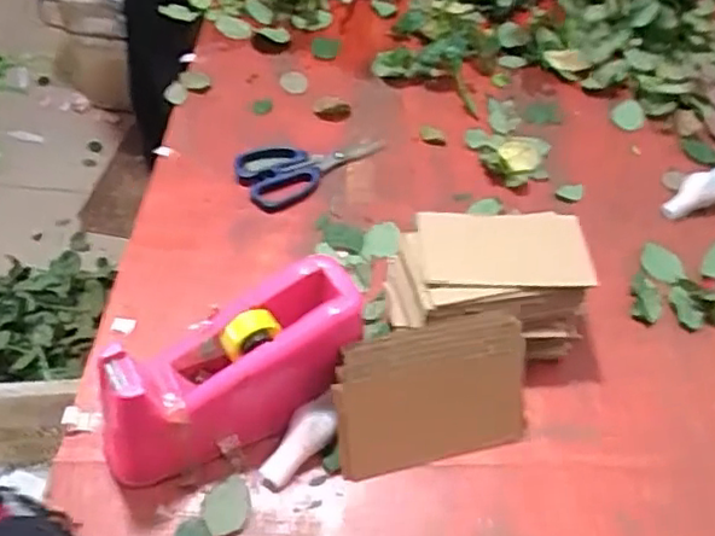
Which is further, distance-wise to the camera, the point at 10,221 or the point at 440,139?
the point at 10,221

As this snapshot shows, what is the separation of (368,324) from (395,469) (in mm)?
138

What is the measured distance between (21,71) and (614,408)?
76.83 inches

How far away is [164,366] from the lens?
0.53 meters

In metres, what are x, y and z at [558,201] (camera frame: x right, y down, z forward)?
(0.210, -0.070, 0.760)

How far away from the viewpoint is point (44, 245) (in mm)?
1783

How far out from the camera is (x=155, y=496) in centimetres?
54.1

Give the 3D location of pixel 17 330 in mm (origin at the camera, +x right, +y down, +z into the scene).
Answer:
(-597, 109, 1325)

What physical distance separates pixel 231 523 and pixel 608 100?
0.65 metres

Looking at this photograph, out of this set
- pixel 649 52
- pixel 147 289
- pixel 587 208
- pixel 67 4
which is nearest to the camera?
pixel 147 289

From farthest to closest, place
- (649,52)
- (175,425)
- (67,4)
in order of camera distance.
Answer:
(67,4), (649,52), (175,425)

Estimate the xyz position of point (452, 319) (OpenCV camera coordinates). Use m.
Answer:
(0.073, 0.039, 0.563)

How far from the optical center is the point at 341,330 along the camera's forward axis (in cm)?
54.1

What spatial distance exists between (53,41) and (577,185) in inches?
67.33

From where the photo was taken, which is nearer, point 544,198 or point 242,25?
point 544,198

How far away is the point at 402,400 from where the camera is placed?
0.55 metres

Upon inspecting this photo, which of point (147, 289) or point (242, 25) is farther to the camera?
point (242, 25)

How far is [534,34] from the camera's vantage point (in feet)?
3.04

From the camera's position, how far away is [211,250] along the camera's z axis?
70.5cm

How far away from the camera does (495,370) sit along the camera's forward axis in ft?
1.83

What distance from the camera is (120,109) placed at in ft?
6.49

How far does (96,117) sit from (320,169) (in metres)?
1.38

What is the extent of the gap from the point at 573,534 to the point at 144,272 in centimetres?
42.5
